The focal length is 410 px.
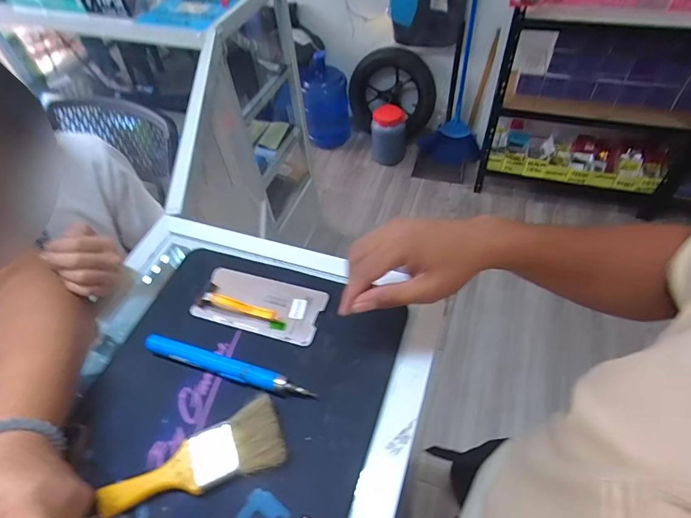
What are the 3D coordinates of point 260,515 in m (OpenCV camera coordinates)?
(-0.073, 0.221, 0.353)

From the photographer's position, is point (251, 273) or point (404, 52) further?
point (404, 52)

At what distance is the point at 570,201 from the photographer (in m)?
2.017

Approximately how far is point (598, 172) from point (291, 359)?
186.4cm

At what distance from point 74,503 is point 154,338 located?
0.177 meters

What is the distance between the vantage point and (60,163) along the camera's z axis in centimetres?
49.3

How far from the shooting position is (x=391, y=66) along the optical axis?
201.9cm

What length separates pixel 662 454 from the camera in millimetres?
203

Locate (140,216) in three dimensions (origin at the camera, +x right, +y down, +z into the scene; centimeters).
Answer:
(-30.2, -6.2, 60.1)

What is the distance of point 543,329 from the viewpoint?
1.442m

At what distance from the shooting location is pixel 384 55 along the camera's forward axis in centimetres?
198.0

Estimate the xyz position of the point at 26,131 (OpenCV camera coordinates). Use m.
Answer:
(-0.352, -0.140, 0.451)

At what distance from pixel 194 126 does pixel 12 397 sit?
446mm

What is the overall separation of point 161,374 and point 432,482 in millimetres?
1130

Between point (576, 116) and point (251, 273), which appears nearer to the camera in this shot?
point (251, 273)

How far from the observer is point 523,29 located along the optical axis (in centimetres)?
144.3

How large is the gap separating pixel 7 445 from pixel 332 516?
254 millimetres

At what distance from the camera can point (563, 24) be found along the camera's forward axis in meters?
1.534

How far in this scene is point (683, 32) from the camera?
56.85 inches

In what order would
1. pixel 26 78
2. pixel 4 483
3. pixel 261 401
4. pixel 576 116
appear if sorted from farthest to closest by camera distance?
pixel 576 116 > pixel 26 78 > pixel 261 401 > pixel 4 483

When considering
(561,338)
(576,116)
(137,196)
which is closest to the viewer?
(137,196)

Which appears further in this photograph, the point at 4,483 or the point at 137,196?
the point at 137,196

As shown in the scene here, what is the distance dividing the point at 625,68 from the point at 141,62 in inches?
91.22
